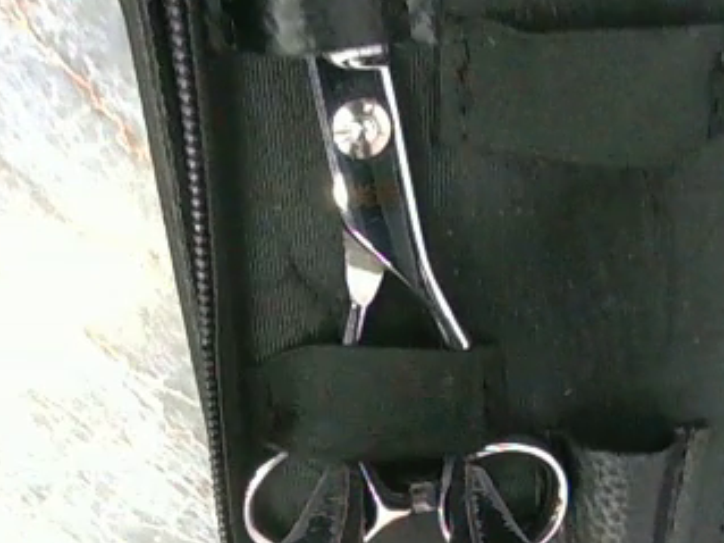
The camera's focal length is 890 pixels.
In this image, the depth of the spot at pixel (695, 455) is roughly 14.6 centimeters.
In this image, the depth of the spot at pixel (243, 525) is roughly 14.7 centimeters.
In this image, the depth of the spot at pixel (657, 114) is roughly 12.2 centimeters.
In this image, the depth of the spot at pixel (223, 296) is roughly 13.4 centimeters.
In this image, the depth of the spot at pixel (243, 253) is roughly 13.4 centimeters.
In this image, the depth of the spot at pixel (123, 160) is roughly 13.5 centimeters.
